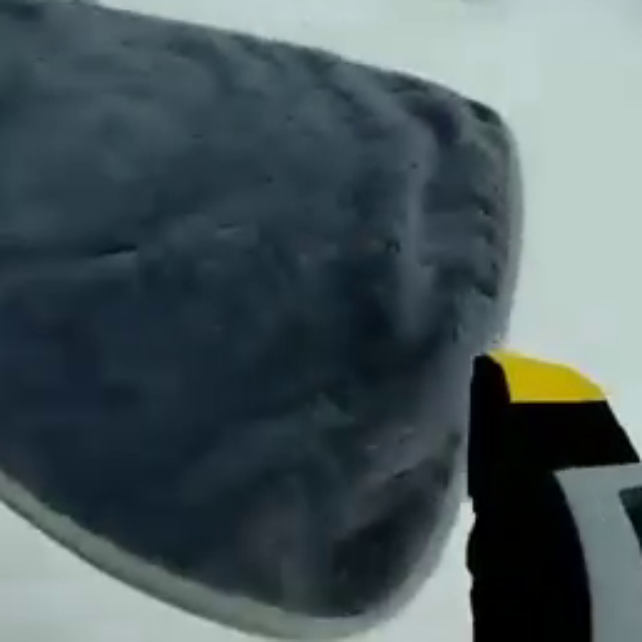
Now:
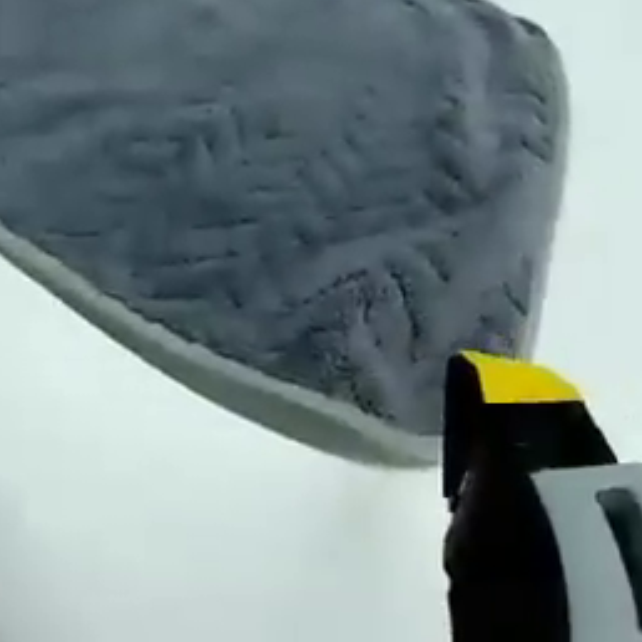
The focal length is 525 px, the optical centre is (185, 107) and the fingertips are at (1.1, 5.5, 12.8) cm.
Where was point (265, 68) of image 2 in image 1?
[185, 196]
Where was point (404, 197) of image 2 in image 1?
[328, 366]
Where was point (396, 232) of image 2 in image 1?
[319, 413]
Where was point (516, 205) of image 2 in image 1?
[452, 361]
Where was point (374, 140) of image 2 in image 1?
[297, 290]
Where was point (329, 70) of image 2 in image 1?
[253, 197]
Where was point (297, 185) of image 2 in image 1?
[214, 354]
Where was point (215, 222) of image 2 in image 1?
[131, 403]
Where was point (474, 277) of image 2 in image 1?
[396, 459]
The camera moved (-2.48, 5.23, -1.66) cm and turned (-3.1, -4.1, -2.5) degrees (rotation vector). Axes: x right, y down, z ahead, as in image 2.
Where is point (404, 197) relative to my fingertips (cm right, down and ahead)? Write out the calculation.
Match in image 1: (328, 366)
Lens distortion: too large to triangulate
Depth by eye ≈ 18.8 cm
Right of the camera ≈ 8.4 cm
Down from the camera ≈ 3.5 cm
From the fingertips = (right, down, depth) − fingertips = (8.4, 3.5, 18.8) − (1.1, 5.5, 12.8) = (7.3, -2.0, 6.0) cm
Would the fingertips close on that exact spot? no
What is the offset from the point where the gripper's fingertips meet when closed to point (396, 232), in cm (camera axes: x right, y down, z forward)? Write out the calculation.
Match in image 1: (319, 413)
Lens distortion: too large to triangulate
Depth by eye ≈ 17.3 cm
Right of the camera ≈ 7.5 cm
Down from the camera ≈ 4.5 cm
From the fingertips = (right, down, depth) − fingertips = (7.5, 4.5, 17.3) − (1.1, 5.5, 12.8) = (6.4, -1.0, 4.5) cm
Would the fingertips close on that exact spot? no
